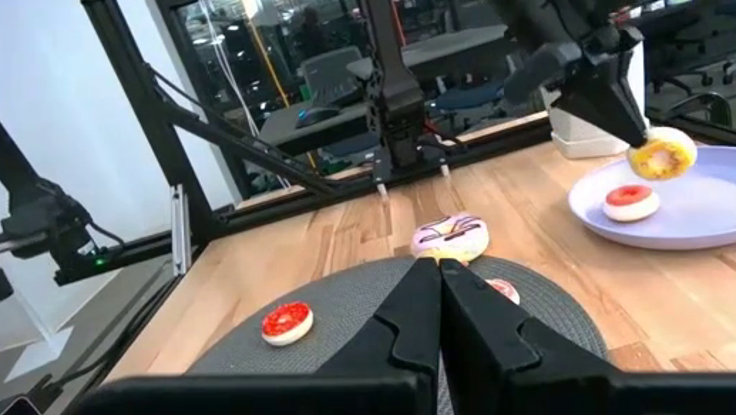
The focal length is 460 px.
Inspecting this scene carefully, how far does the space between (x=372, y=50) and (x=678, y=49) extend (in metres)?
3.646

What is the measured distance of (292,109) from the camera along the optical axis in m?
1.473

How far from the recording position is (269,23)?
347.4cm

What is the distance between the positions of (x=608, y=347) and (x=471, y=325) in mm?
290

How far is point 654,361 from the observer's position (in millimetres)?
286

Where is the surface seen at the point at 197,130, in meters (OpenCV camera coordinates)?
(-0.269, -0.122, 0.751)

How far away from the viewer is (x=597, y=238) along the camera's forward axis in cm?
43.2

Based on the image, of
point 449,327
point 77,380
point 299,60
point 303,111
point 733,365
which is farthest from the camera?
point 299,60

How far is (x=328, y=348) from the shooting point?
412mm

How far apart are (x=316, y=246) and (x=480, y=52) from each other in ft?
2.600

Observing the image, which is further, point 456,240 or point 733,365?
point 456,240

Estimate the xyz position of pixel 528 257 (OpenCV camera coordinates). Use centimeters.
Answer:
(15.7, 4.8, 44.3)

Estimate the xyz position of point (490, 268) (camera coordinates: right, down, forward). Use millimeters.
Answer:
(118, 59, 440)

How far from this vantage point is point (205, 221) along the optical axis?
0.794 m

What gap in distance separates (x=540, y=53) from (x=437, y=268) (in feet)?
0.887

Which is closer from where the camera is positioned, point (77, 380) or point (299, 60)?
point (77, 380)

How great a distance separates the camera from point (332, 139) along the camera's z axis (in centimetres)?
115.6

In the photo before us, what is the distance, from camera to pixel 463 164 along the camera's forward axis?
2.483 ft

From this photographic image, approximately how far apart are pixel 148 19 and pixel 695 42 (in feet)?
13.070

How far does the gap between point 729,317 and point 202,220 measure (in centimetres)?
71.8

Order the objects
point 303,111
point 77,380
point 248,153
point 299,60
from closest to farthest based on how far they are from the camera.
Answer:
point 77,380 < point 248,153 < point 303,111 < point 299,60

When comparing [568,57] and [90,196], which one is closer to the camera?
[568,57]

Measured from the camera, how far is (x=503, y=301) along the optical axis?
0.262 ft
